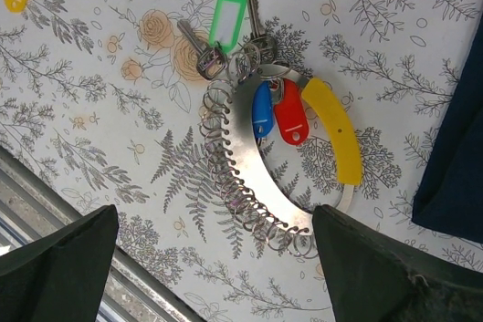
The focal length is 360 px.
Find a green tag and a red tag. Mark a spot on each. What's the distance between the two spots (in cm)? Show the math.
Green tag: pixel (231, 3), depth ≈ 26.3 cm
Red tag: pixel (290, 115), depth ≈ 25.8 cm
Gap across the image ≈ 9.4 cm
Depth gap = 26.3 - 25.8 = 0.5 cm
Total distance = √(gap across the image² + depth gap²) = √(9.4² + 0.5²) = 9.4 cm
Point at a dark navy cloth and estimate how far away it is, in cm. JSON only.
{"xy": [461, 197], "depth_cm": 21.6}
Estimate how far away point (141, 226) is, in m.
0.32
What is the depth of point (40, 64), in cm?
32.0
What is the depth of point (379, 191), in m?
0.26
